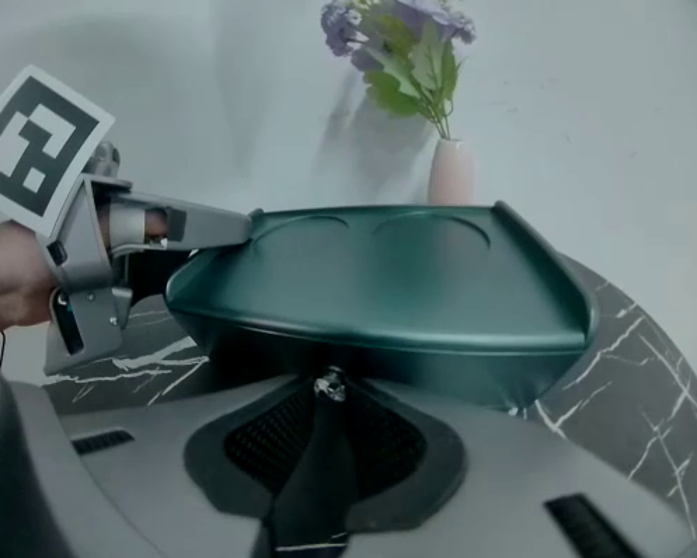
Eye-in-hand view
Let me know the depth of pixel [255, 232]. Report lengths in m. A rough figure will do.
0.19 m
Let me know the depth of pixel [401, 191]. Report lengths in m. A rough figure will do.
0.34 m
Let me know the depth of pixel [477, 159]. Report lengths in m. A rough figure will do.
0.26 m
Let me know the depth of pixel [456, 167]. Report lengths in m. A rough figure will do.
0.20 m
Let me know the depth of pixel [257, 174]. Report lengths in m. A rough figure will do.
0.43 m
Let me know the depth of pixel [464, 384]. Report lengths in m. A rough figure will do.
0.10 m
